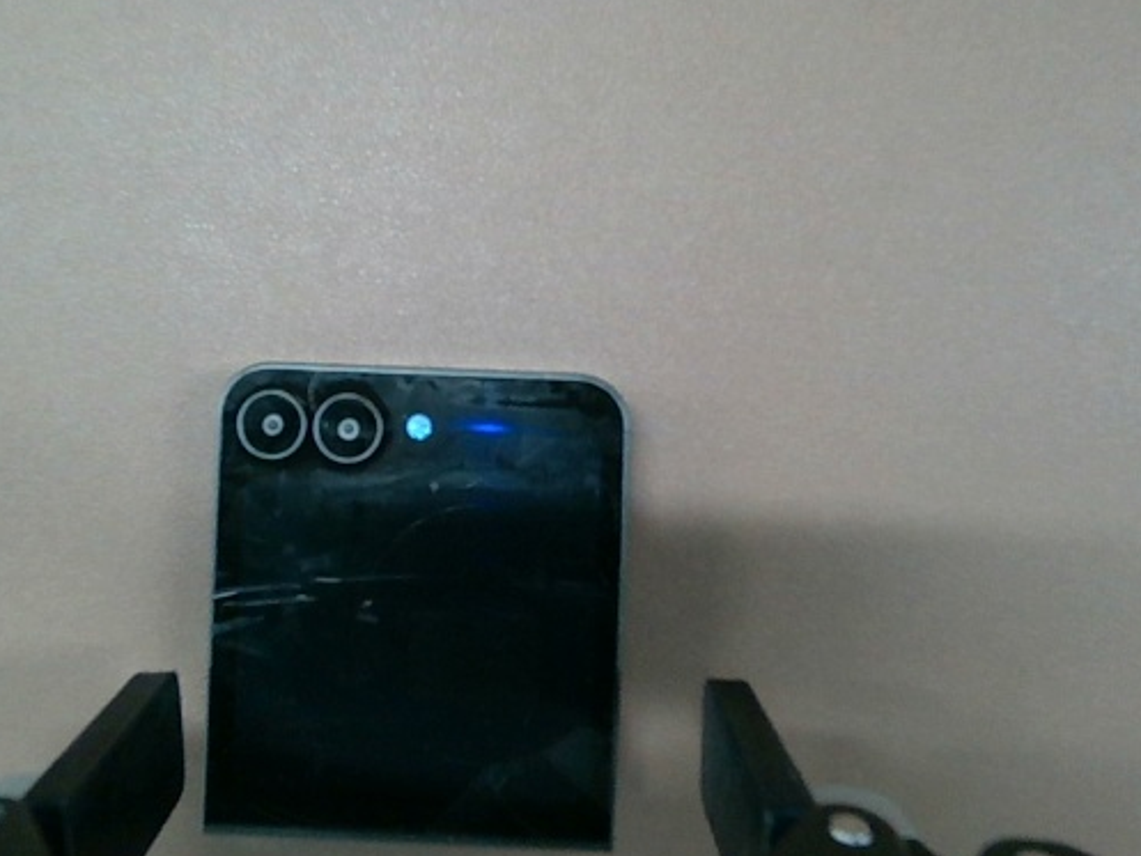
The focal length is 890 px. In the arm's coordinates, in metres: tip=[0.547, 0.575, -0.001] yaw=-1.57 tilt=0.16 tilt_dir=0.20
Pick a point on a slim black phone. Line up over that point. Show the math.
Slim black phone: at (423, 522)
Going straight down, the gripper lands at: (450, 700)
Gap right in the image: about -0.003 m
Gap up in the image: about 0.034 m
Image right, in the arm's axes = (cos(yaw), sin(yaw)) = (cos(-1.57), sin(-1.57)) = (0.001, -1.000)
Image up, in the arm's axes = (-sin(yaw), cos(yaw)) = (1.000, 0.001)
Move = gap right * image right + gap up * image up = -0.003 * (0.001, -1.000) + 0.034 * (1.000, 0.001) = (0.034, 0.003) m
Target = tip + move = (0.547, 0.575) + (0.034, 0.003) = (0.581, 0.578) m
Length of the move = sqrt(0.034^2 + 0.003^2) = 0.034 m
Already lined up (within 0.02 m)? 0.034 >= 0.02, so no
